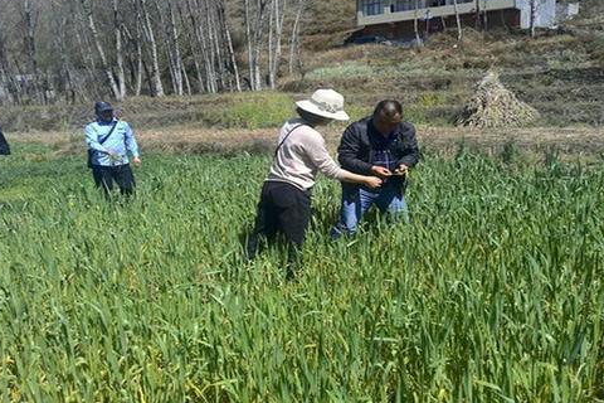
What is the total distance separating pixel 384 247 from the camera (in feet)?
11.8

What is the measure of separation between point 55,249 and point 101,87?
3330 cm

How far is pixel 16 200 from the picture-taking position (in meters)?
7.99

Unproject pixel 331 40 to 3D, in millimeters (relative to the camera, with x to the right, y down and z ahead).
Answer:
(1923, -10442, 39647)

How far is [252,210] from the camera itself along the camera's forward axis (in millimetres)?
5085

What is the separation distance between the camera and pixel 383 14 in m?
38.0

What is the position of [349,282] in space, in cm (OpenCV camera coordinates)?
(24, 41, 306)

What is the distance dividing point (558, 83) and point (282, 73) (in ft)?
61.1

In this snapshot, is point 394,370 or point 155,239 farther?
point 155,239

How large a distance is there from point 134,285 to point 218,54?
27480 millimetres

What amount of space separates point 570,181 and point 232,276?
2968 mm

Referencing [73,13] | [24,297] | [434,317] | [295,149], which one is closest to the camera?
[434,317]

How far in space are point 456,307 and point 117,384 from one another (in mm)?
1320

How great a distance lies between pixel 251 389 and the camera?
2.10 metres

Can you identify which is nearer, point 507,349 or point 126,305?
point 507,349

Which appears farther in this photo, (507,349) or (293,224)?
(293,224)

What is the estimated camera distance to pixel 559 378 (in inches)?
79.7

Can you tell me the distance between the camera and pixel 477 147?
31.4 feet

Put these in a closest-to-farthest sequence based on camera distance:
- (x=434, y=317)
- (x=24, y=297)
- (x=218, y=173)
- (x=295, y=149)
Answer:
(x=434, y=317) < (x=24, y=297) < (x=295, y=149) < (x=218, y=173)

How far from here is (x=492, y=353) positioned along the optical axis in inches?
80.3

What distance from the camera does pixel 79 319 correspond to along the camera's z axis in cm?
263

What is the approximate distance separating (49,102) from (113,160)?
32.2 m

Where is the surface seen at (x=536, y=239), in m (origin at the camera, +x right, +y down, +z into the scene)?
(1.30, 0.21, 3.40)
